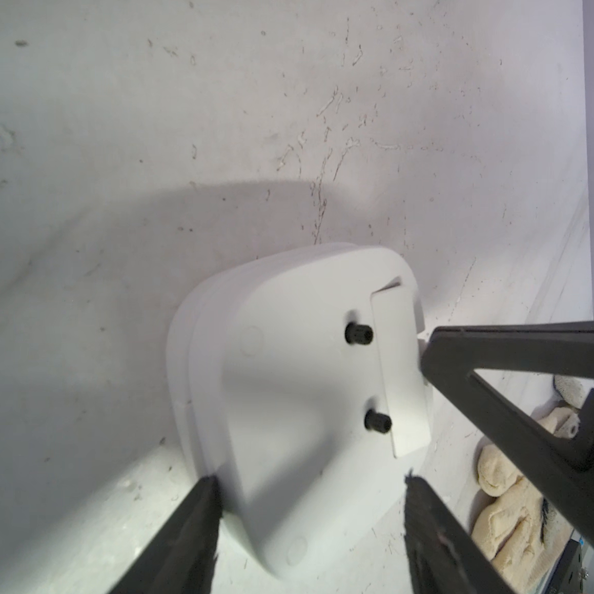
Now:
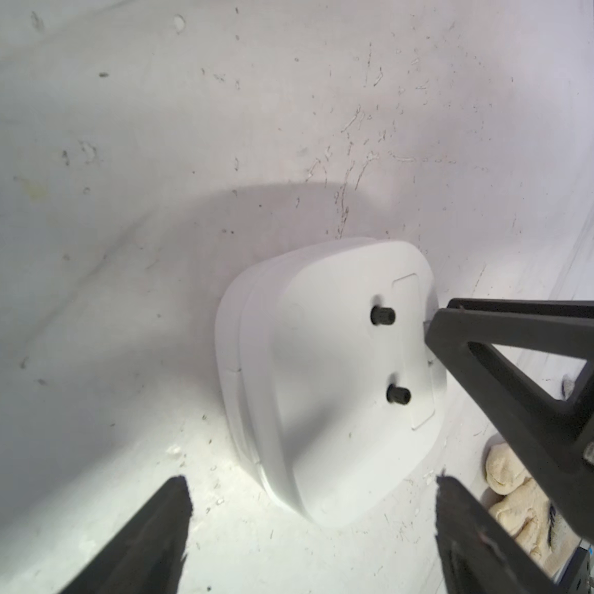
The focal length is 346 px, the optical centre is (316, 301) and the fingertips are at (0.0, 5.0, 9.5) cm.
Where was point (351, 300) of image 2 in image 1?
[321, 318]
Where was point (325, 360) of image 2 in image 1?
[291, 388]
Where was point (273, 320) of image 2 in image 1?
[226, 346]
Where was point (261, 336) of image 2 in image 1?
[212, 365]
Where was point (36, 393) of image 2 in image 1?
out of view
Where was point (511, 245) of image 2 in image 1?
[501, 236]
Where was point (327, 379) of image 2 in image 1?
[294, 409]
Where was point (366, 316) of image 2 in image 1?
[339, 335]
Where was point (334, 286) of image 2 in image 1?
[300, 303]
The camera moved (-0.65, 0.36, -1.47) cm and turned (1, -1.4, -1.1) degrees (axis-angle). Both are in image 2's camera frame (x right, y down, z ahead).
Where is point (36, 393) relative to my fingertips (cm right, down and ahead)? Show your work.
Same point in image 1: out of view, so can't triangulate
Estimated depth ≈ 9.6 cm
Right of the camera ≈ -7.8 cm
Down from the camera ≈ 2.4 cm
Offset = (right, down, depth) - fingertips = (-7.8, 2.4, 9.6) - (0.0, 5.0, 9.5) = (-7.8, -2.6, 0.1) cm
If I closed now, would that point be between the fingertips? no
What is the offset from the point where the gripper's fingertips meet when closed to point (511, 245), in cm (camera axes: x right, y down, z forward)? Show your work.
Same point in image 1: (501, 236)
Lens distortion: small
Corrected for the turn = (501, 236) rotated by (-1, 1.4, 1.1) degrees = (513, 245)
Shift in x = 513 - 511 = 2 px, too small to triangulate
Estimated depth ≈ 28.7 cm
Right of the camera ≈ 16.2 cm
Down from the camera ≈ -4.4 cm
Offset = (right, down, depth) - fingertips = (16.2, -4.4, 28.7) - (0.0, 5.0, 9.5) = (16.2, -9.4, 19.2) cm
If I closed now, would that point be between the fingertips? no
